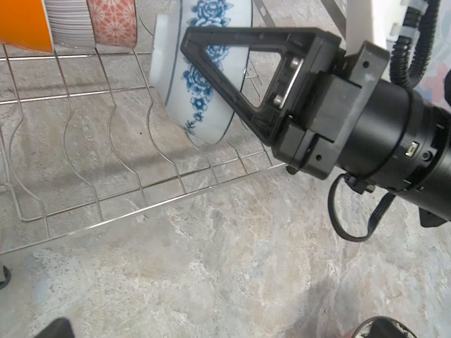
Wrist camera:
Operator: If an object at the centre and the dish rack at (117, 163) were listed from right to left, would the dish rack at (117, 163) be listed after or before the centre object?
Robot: after
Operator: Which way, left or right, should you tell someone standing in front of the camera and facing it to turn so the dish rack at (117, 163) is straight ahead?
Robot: right
